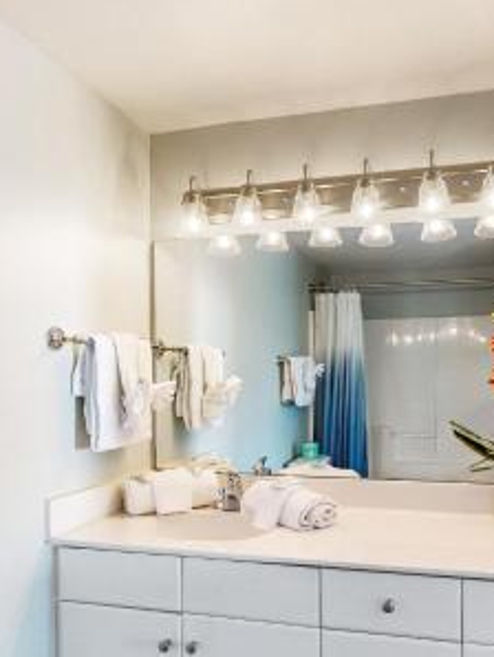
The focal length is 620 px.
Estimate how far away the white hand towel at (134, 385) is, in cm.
199.9
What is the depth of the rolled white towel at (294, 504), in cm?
192.4
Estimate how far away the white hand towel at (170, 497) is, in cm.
211.9
